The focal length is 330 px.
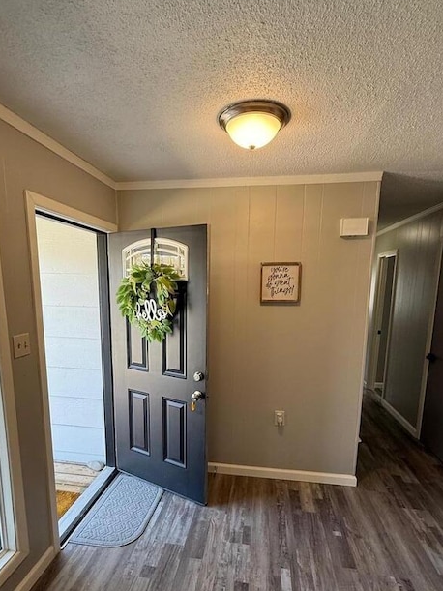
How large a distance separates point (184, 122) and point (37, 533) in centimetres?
228

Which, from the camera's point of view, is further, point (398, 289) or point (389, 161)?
point (398, 289)

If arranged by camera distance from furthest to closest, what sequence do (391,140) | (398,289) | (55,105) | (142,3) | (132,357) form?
(398,289), (132,357), (391,140), (55,105), (142,3)

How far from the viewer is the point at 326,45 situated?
1.21m

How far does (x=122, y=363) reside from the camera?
2.52m

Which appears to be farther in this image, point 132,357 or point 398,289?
point 398,289

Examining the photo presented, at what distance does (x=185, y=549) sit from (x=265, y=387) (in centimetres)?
128

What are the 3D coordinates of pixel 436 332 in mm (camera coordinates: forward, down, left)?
(3288, 392, -2083)

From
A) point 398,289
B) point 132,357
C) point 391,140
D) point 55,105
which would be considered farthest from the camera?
point 398,289

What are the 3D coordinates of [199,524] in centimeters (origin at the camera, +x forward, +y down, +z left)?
(202, 155, 15)

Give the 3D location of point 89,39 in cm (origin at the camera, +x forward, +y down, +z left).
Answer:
(116, -80, 42)

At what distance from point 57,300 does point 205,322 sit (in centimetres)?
148

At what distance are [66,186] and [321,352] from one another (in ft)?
6.88

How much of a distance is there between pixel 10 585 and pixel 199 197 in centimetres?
263

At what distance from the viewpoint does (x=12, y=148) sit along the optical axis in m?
1.61

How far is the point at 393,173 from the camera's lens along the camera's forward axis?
254cm

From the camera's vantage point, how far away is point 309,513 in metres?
2.18

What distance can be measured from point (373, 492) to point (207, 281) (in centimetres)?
209

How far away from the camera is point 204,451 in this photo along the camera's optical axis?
2186 millimetres

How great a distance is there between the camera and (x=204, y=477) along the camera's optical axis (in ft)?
7.23

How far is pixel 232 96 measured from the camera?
1.51m

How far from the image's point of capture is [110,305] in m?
2.52

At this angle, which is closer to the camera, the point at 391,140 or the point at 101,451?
the point at 391,140
